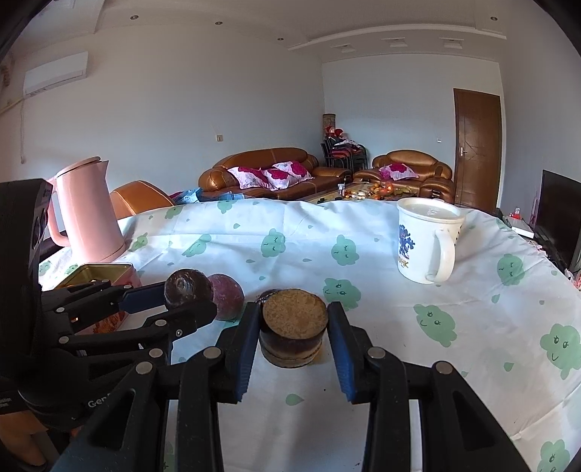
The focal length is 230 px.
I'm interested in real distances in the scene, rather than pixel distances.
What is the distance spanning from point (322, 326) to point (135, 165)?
2.71 meters

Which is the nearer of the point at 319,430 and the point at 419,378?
the point at 419,378

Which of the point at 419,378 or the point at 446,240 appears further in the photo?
the point at 446,240

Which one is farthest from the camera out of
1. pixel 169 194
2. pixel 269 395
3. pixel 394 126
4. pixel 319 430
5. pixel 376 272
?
pixel 394 126

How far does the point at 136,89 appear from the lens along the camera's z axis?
1.77 meters

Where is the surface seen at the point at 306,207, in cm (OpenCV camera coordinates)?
(3.1, -5.4, 43.1)

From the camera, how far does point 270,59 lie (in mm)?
3006

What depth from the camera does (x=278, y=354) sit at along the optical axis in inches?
4.33

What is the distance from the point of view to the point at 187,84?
87.50 inches

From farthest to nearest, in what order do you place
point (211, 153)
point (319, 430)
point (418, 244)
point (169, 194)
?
point (211, 153), point (169, 194), point (418, 244), point (319, 430)

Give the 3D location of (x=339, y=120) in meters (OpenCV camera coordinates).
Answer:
(0.972, -2.321, 4.148)

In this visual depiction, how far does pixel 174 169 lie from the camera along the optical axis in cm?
241.5

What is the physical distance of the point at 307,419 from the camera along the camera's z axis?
127mm

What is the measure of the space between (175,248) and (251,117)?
3.19 metres

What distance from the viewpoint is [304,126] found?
3932 millimetres

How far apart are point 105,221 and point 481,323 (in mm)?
653

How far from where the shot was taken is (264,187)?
2.50 metres

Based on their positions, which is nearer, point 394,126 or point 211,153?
point 211,153

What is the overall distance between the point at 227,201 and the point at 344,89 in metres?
4.57

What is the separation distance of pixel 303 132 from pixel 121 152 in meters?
3.06

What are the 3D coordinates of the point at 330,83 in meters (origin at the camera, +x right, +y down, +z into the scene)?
(0.811, -3.148, 3.958)

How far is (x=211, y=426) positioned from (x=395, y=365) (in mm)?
61

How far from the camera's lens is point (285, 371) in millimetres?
171
